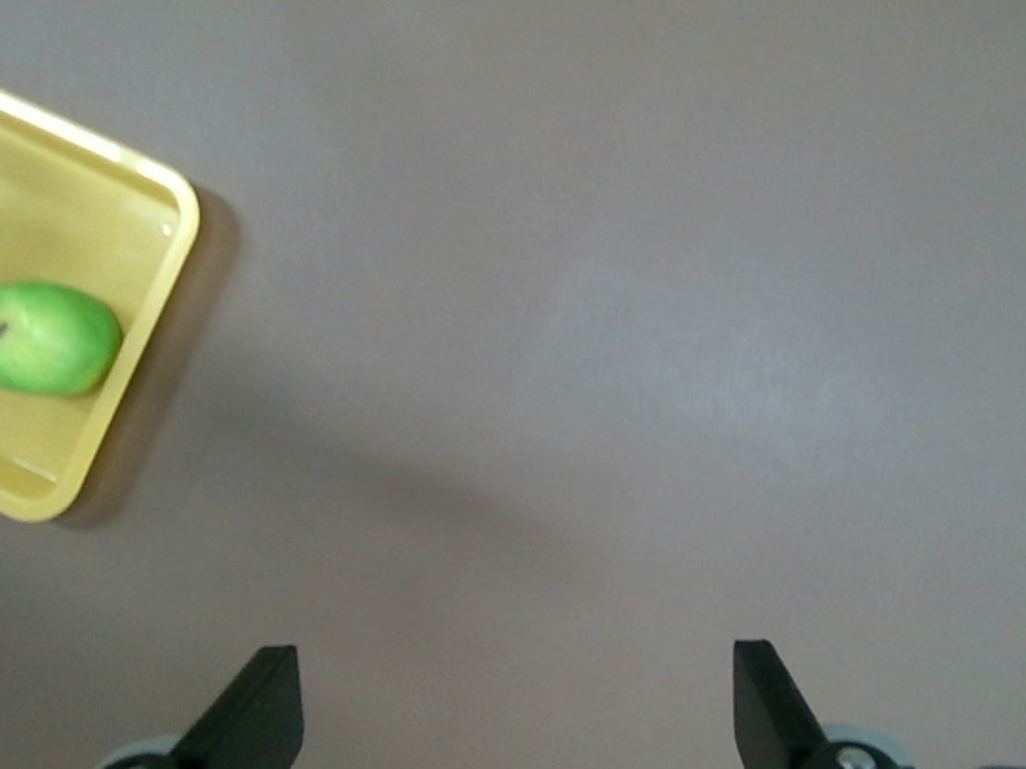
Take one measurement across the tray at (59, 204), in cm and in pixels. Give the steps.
Real span ≈ 25.5 cm
Edges: (76, 124), (76, 495)
Span in pixels = 495 - 124 = 371 px
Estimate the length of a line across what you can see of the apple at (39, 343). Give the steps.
Real span ≈ 7.3 cm
Edges: (27, 393), (54, 285)
Span in pixels = √((54 - 27)² + (393 - 285)²) = 111 px
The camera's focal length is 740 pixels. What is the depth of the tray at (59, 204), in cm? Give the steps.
Depth = focal length × real span / span in pixels = 740 × 25.5 / 371 = 50.9 cm
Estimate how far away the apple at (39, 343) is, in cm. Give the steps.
Depth = focal length × real span / span in pixels = 740 × 7.3 / 111 = 48.7 cm
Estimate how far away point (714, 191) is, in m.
0.511
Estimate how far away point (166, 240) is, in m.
0.525
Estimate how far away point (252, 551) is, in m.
0.524
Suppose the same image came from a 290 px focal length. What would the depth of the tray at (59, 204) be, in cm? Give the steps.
Depth = focal length × real span / span in pixels = 290 × 25.5 / 371 = 19.9 cm
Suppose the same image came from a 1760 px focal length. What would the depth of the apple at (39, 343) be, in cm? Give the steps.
Depth = focal length × real span / span in pixels = 1760 × 7.3 / 111 = 115.7 cm
